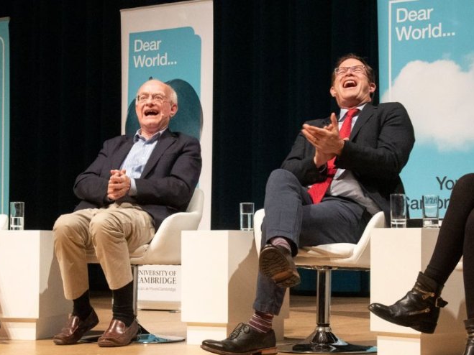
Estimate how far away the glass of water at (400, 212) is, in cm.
342.0
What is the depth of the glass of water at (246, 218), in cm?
387.1
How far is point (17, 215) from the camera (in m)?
4.15
